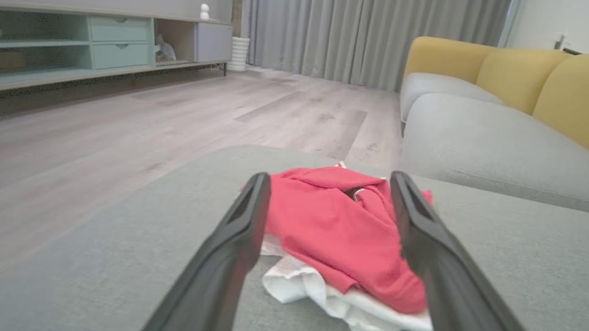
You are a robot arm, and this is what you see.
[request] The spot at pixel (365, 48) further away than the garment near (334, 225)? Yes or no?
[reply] Yes
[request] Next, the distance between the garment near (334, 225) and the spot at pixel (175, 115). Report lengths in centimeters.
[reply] 168.5
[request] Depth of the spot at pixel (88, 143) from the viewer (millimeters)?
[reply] 1320
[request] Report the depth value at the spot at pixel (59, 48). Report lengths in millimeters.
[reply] 1761
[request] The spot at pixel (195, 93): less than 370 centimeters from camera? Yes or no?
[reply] Yes
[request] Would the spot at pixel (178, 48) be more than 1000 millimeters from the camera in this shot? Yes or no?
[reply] Yes
